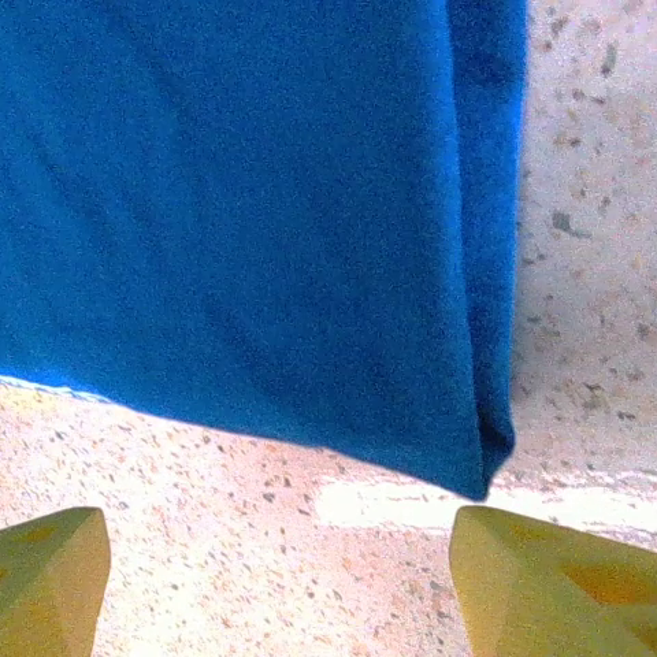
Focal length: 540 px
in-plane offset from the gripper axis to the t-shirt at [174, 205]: left 28 millimeters and up 39 millimeters
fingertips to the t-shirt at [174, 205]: 91 millimeters
